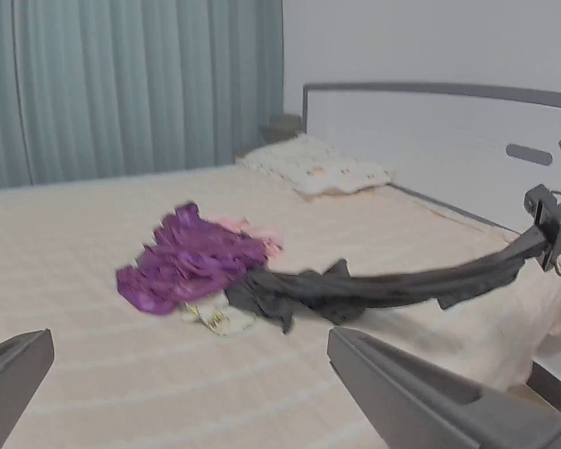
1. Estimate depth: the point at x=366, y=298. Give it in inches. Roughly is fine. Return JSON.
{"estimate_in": 21}
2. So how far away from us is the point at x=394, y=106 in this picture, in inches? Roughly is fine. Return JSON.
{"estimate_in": 49}
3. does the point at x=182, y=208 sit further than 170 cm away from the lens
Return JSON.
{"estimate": false}
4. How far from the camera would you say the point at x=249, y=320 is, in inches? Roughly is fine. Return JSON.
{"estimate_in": 22}
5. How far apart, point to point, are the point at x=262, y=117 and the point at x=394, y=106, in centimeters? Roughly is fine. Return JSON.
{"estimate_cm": 104}
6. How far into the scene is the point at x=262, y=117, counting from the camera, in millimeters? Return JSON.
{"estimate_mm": 2035}
